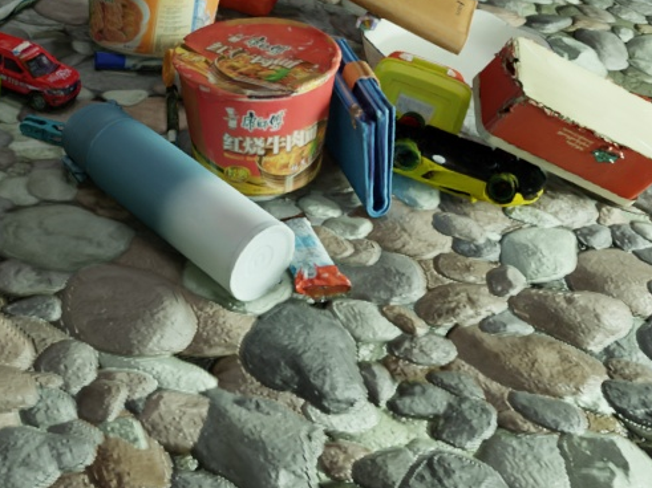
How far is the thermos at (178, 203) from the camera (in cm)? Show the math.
Edges: (75, 111), (284, 278)
Actual size across the line of sight ≈ 20.6 cm
Size in pixels = √((284 − 75)² + (278 − 111)²) = 268 px
Focal length ≈ 1220 px
Distance from the camera = focal length × actual size / size in pixels = 1220 × 20.6 / 268 = 93.8 cm
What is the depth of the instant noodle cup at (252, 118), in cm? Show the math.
Edges: (252, 18), (252, 197)
Actual size across the line of sight ≈ 14.9 cm
Size in pixels = 197 − 18 = 179 px
Distance from the camera = focal length × actual size / size in pixels = 1220 × 14.9 / 179 = 101.6 cm
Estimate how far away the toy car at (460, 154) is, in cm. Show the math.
Edges: (394, 138), (538, 199)
Actual size across the line of sight ≈ 13.6 cm
Size in pixels = √((538 − 394)² + (199 − 138)²) = 156 px
Distance from the camera = focal length × actual size / size in pixels = 1220 × 13.6 / 156 = 106.4 cm
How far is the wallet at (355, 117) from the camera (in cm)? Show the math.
Edges: (336, 38), (378, 217)
Actual size across the line of sight ≈ 15.6 cm
Size in pixels = √((378 − 336)² + (217 − 38)²) = 184 px
Distance from the camera = focal length × actual size / size in pixels = 1220 × 15.6 / 184 = 103.4 cm
